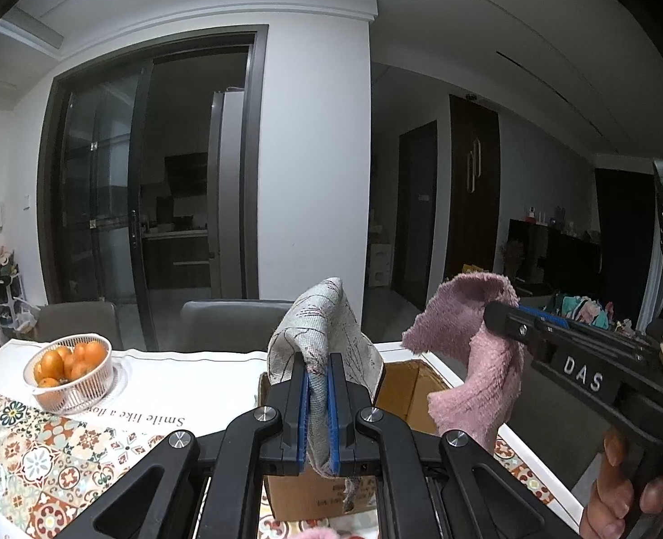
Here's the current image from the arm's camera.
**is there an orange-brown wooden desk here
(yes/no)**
No

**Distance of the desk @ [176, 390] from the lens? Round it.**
46 centimetres

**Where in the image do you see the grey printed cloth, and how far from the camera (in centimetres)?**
[321, 340], 12 centimetres

